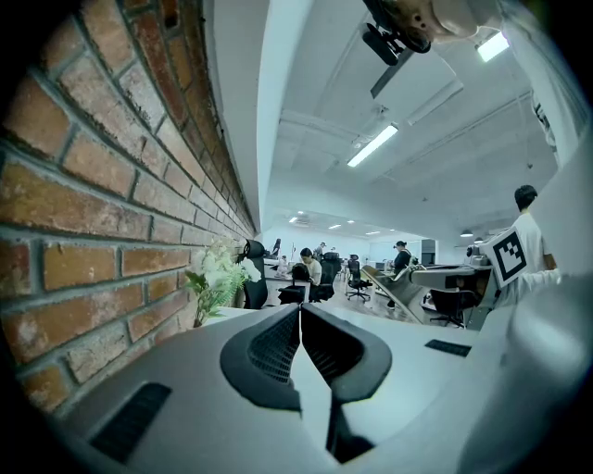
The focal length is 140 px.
Which has the lower depth value, point (x=275, y=195) or point (x=284, y=143)?
point (x=284, y=143)

So how far is point (x=209, y=316) from point (x=284, y=143)? I need it in meters. Round it.
2.7 m

From where the camera stands, is point (x=209, y=316) or point (x=322, y=263) closer?
point (x=209, y=316)

What's the distance to point (x=283, y=204) from the camera position? I need it in meters. Round it.
3.1 m

